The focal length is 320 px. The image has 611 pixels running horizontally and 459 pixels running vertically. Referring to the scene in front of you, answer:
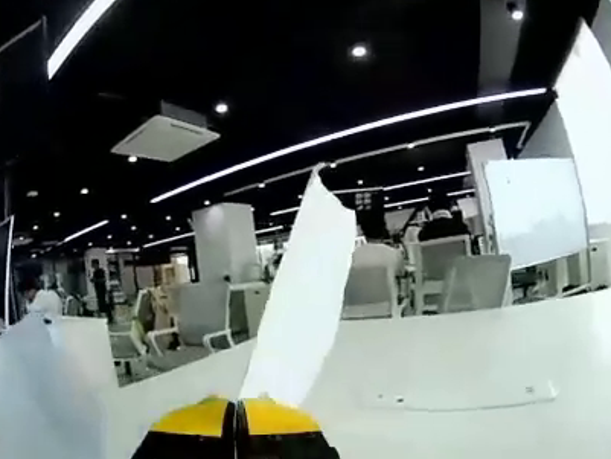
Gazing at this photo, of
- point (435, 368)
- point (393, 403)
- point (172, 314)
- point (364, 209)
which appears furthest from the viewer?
point (364, 209)

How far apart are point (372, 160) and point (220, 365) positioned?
5479 millimetres

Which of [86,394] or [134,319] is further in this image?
[134,319]

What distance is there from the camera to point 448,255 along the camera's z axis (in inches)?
84.32

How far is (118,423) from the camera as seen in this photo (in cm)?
36.2

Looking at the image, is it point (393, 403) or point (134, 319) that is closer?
point (393, 403)

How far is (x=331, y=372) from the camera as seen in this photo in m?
0.571

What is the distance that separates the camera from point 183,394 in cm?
50.2

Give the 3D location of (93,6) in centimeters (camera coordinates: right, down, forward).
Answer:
(-110.5, -135.4, 122.5)

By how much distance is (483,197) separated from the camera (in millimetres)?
4981

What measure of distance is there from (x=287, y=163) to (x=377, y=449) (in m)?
5.142

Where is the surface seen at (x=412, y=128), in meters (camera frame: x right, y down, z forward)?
(1.808, -1.642, 4.926)

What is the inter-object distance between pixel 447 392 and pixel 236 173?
498.7 centimetres

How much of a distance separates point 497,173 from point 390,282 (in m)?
1.034

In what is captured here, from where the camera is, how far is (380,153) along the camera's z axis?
5482 millimetres

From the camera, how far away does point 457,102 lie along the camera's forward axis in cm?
364.7

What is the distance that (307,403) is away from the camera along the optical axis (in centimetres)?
44.5

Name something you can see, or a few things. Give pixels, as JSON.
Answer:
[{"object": "single upright sheet", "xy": [296, 290]}]
